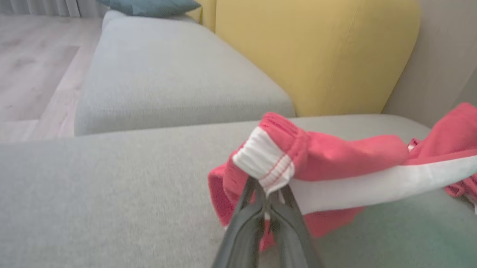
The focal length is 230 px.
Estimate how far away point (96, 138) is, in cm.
32.7
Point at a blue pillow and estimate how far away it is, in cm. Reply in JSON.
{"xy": [149, 1], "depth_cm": 127.1}
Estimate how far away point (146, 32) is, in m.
0.921
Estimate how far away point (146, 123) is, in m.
0.493
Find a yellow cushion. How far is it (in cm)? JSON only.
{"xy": [324, 32], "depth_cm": 59.9}
